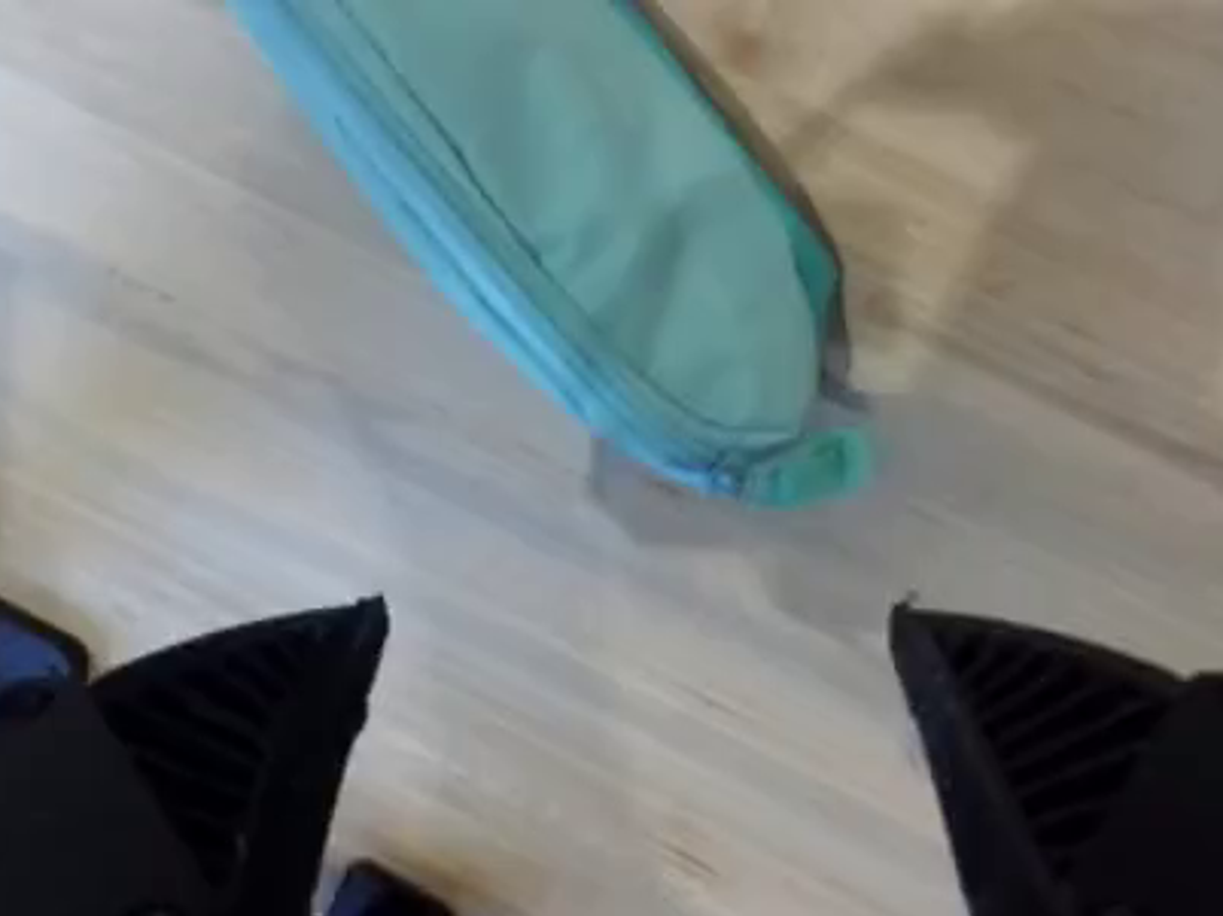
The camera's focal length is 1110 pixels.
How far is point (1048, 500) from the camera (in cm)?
32.5
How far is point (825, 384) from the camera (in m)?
0.329
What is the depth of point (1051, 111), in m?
0.291
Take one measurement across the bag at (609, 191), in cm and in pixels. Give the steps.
Actual size ≈ 8.1 cm
Endpoints: (464, 308), (716, 106)
Apparent size = sqrt((716 - 464)^2 + (308 - 106)^2) = 323 px
